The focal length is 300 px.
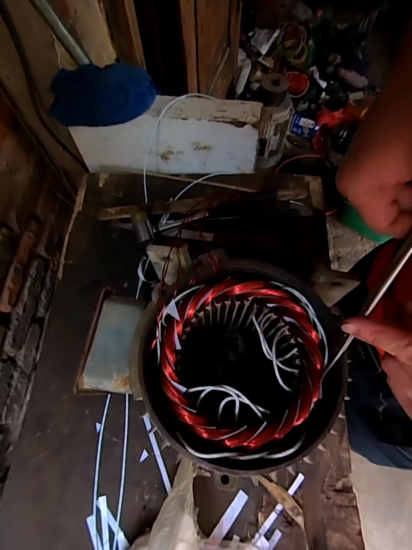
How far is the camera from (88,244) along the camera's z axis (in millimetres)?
543

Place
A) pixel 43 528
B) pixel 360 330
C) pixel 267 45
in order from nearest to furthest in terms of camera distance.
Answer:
pixel 360 330
pixel 43 528
pixel 267 45

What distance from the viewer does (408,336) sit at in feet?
0.683

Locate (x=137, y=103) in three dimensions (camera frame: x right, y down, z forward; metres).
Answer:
(-0.117, -0.292, 0.509)

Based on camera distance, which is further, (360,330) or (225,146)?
(225,146)

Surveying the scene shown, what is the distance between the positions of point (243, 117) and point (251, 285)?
342mm

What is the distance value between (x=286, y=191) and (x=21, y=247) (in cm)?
59.4

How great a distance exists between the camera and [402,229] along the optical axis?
0.680 feet

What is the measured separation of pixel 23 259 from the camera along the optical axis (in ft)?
2.266

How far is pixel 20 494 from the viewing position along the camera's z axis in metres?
0.399

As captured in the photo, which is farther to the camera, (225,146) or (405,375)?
(225,146)

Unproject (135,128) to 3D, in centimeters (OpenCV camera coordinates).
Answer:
(-12.8, -26.5, 53.9)

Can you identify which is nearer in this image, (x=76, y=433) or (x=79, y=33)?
(x=76, y=433)

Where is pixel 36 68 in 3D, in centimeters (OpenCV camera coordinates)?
(-31.9, -38.7, 56.1)

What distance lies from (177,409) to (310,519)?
0.901 feet

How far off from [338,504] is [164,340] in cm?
33.0

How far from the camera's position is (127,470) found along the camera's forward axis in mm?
414

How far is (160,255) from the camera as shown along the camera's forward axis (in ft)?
1.094

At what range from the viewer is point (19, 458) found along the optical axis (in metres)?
0.418

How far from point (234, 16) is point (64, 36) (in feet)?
2.851

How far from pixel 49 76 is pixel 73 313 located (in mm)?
456

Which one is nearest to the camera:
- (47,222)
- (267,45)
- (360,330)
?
(360,330)

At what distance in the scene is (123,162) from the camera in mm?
626
